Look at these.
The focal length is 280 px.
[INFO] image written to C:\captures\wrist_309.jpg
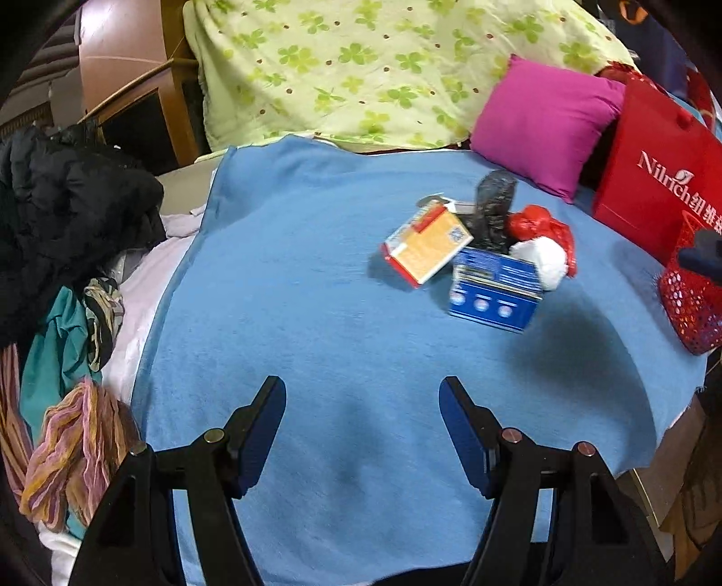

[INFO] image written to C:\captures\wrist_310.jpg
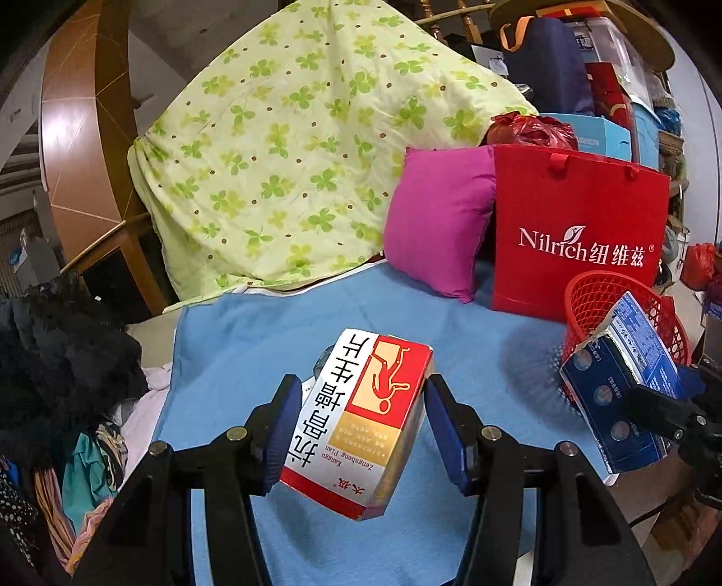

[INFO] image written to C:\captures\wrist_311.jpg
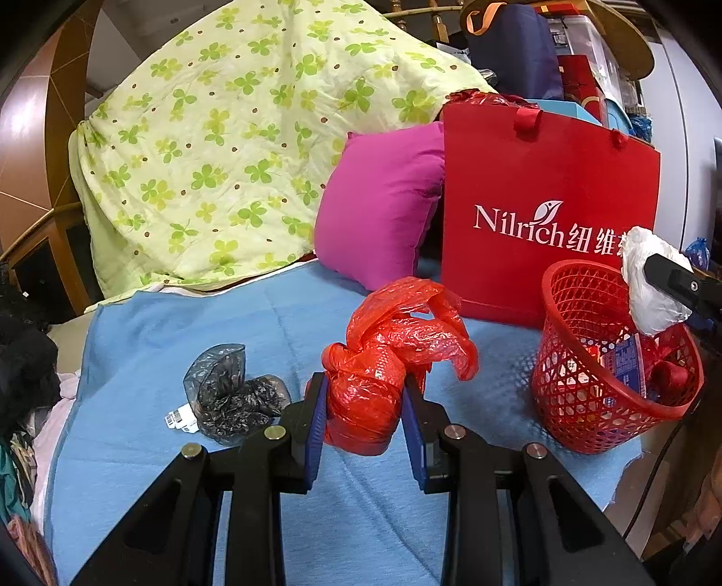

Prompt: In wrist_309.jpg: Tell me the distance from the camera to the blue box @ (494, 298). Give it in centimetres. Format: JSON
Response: {"result_cm": 23}

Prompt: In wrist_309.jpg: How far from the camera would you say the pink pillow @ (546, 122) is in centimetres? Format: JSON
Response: {"result_cm": 39}

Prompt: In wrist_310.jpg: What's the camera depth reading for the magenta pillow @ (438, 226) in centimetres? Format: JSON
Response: {"result_cm": 58}

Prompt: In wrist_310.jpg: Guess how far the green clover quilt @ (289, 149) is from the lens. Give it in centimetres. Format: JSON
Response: {"result_cm": 92}

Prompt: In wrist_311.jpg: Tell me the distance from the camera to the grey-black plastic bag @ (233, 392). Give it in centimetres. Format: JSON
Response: {"result_cm": 27}

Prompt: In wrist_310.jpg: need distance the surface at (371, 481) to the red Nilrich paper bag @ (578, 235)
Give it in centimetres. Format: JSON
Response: {"result_cm": 45}

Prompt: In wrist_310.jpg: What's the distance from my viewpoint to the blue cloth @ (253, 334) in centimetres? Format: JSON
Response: {"result_cm": 68}

